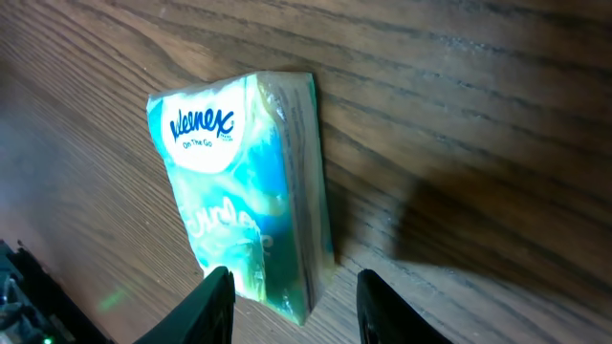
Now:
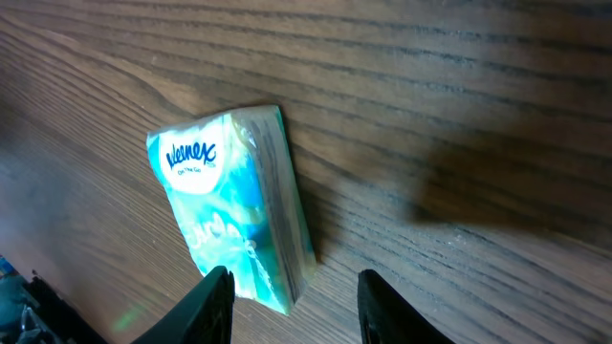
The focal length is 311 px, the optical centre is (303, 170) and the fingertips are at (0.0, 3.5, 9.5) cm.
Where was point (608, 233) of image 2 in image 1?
out of view
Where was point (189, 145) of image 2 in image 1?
[200, 112]
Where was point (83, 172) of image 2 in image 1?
[75, 141]
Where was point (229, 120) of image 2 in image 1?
[253, 83]
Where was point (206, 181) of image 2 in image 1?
[217, 157]
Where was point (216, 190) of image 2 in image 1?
[230, 170]
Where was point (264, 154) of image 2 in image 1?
[292, 130]
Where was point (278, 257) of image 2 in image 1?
[298, 258]
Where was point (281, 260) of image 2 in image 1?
[301, 262]
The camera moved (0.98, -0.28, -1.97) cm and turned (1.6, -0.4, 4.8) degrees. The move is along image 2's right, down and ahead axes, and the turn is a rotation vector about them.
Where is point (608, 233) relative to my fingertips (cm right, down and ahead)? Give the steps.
Match in image 1: out of view, so can't triangulate
Depth by eye ≈ 7.8 cm
Right of the camera = (x - centre x) · depth / focal length = (608 - 303) · 7.8 / 311 = 7.6 cm
Down from the camera = (y - centre y) · depth / focal length = (233 - 170) · 7.8 / 311 = 1.6 cm
From the fingertips = (right, down, depth) - fingertips = (7.6, 1.6, 7.8) - (0.0, 3.5, 9.5) = (7.6, -1.9, -1.7) cm
Between the fingers? no
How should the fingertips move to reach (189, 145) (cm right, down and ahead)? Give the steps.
Match in image 1: (200, 112)
Lens distortion: small
Corrected for the turn = (200, 112) rotated by (-1.6, 0.4, -4.8) degrees = (199, 130)
Shift in y = 130 - 145 = -15 px
Pixels from centre = 130 - 170 = -40 px
Depth = (focal length · move down - pixels from centre · move ahead) / shift = (311 · (-0.28) - (-40) · (-1.97)) / (-15) = (-87.08 - 78.8) / (-15) = -165.88 / (-15) = 11.1 cm
Right of the camera = (x - centre x) · depth / focal length = (189 - 303) · 11.1 / 311 = -4.1 cm
Down from the camera = (y - centre y) · depth / focal length = (145 - 170) · 11.1 / 311 = -0.9 cm
From the fingertips = (right, down, depth) - fingertips = (-4.1, -0.9, 11.1) - (0.0, 3.5, 9.5) = (-4.1, -4.4, 1.6) cm
Between the fingers? no
